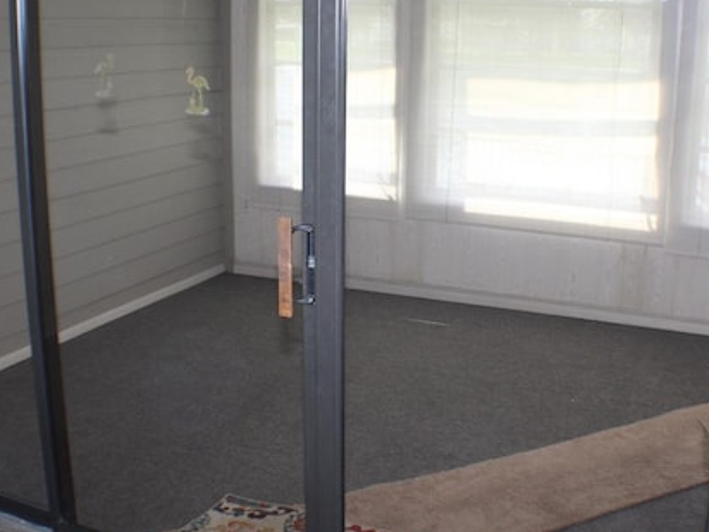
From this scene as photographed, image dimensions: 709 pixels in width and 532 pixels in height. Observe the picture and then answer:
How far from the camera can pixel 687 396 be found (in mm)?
2716

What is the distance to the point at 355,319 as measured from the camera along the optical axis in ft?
8.07

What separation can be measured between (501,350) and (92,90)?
5.44 feet

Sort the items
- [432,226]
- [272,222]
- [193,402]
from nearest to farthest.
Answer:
[272,222] → [193,402] → [432,226]

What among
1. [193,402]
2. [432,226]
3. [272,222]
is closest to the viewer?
[272,222]

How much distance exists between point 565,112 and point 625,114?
27cm

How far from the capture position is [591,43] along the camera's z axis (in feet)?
11.9

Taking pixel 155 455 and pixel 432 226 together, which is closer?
pixel 155 455

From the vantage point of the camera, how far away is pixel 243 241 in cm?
218

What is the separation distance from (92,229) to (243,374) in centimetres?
70

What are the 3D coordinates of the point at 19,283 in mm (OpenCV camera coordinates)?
(-1053, 53, 2588)

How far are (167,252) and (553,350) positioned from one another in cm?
143

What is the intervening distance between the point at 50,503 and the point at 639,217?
2.45 meters

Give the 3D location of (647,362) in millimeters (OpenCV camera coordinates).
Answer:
(1059, 347, 2917)

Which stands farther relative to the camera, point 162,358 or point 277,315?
point 162,358

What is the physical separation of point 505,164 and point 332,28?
1.98m

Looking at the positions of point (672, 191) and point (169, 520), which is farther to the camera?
point (672, 191)

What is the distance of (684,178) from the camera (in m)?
3.32

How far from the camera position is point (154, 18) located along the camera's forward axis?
2.37 metres

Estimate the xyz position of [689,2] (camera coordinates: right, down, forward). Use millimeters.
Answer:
(1433, -1127, 3390)

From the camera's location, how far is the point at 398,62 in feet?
10.4

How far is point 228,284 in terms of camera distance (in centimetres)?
228

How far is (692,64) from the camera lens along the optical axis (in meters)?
3.41
